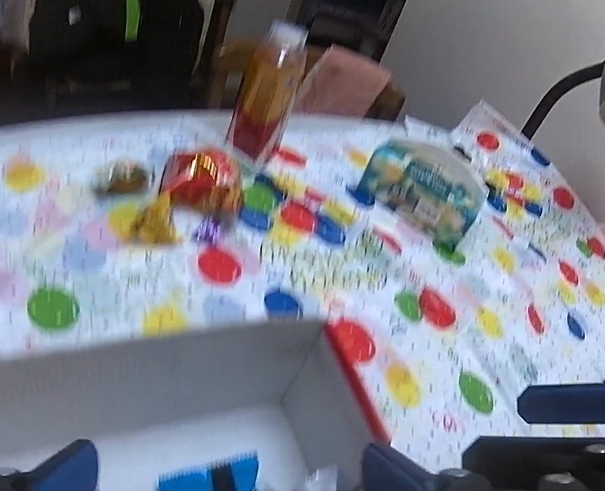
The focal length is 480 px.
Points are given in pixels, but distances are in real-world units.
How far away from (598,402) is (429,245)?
0.45 metres

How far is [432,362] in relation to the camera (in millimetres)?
468

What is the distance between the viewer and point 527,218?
2.577 ft

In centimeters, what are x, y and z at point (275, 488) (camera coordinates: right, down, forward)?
(-1.7, 17.6, 31.8)

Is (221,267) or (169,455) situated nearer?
(169,455)

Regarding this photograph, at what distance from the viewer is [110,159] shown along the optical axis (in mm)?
540

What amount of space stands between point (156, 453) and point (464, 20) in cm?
122.8

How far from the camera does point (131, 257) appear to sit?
0.44 meters

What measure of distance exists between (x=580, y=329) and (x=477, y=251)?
0.668ft

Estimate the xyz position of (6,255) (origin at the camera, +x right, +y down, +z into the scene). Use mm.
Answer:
(-272, -1, 387)

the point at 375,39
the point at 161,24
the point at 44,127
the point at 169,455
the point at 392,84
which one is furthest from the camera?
the point at 375,39

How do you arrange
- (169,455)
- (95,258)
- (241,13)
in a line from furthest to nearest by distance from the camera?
(241,13) → (95,258) → (169,455)

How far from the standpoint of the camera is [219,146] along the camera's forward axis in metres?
0.60

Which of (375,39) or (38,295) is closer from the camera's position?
(38,295)

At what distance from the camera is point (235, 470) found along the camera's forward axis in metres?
0.29

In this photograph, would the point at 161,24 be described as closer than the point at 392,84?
No

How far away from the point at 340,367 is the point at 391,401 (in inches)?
5.70

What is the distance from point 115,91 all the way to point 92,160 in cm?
167.6

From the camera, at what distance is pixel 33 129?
1.780ft

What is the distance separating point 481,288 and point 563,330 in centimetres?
15.2

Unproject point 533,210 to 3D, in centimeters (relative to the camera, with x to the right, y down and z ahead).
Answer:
(41.9, -7.9, 80.4)

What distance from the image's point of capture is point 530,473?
133 mm

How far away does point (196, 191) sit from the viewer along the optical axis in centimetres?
49.2
